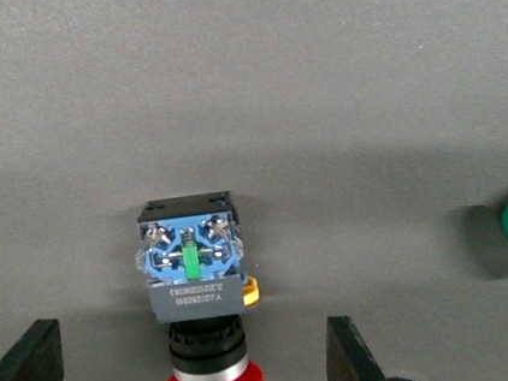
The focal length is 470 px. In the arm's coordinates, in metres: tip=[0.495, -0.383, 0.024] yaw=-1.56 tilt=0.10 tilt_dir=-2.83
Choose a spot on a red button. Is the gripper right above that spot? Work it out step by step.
Red button: pixel (196, 301)
Where the gripper would land: (196, 342)
Gap right in the picture ≈ 0.001 m
Gap up in the picture ≈ 0.016 m
Picture right, in the arm's axes = (cos(yaw), sin(yaw)) = (cos(-1.56), sin(-1.56)) = (0.011, -1.000)
Picture up, in the arm's axes = (-sin(yaw), cos(yaw)) = (1.000, 0.011)
Move = gap right × picture right + gap up × picture up = 0.001 × (0.011, -1.000) + 0.016 × (1.000, 0.011) = (0.016, -0.001) m
Target = tip + move = (0.495, -0.383) + (0.016, -0.001) = (0.511, -0.384) m
Length of the move = √(0.016² + (-0.001)²) = 0.016 m
Lined up (within 0.02 m)? 0.016 < 0.02, so yes
